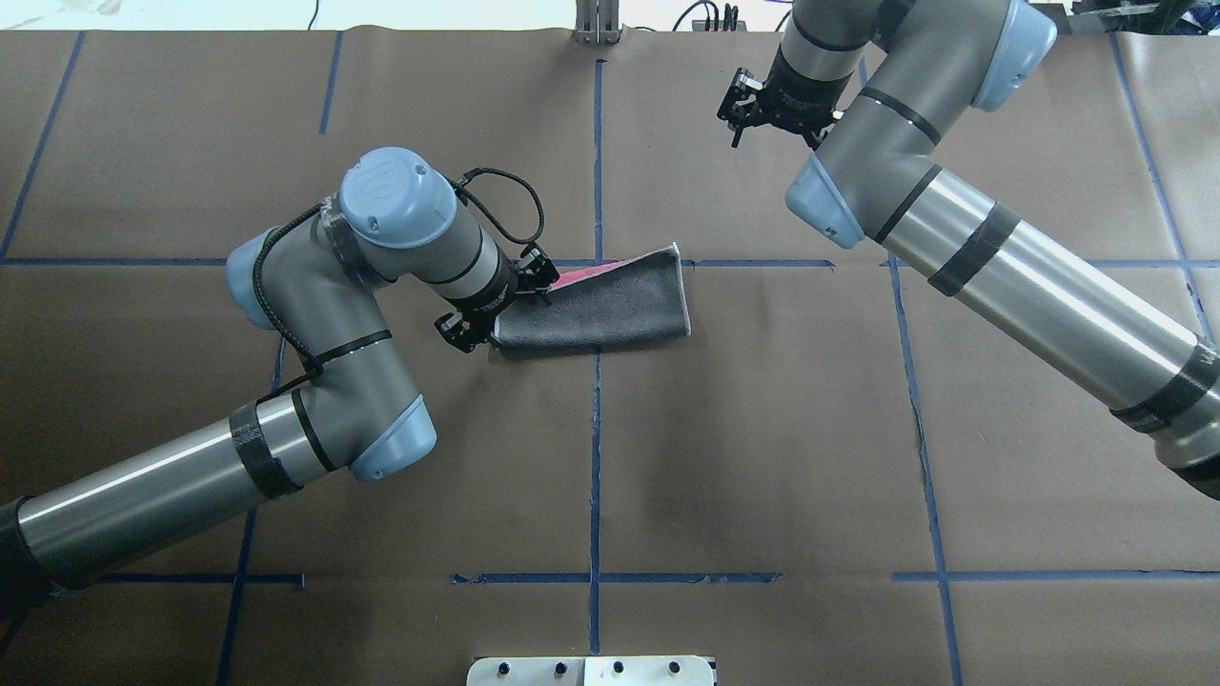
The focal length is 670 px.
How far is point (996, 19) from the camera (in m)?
0.477
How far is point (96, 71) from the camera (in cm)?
100.2
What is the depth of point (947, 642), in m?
0.734
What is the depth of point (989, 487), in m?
0.796
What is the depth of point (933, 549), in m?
0.768
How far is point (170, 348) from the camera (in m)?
0.848
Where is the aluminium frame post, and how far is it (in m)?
(597, 21), 0.992 m
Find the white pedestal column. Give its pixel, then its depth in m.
(587, 670), 0.688 m
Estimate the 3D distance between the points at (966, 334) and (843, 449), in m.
0.229
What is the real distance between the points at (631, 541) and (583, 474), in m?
0.096
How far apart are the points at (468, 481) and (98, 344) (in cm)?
51.6
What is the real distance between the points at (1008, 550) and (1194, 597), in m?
0.211
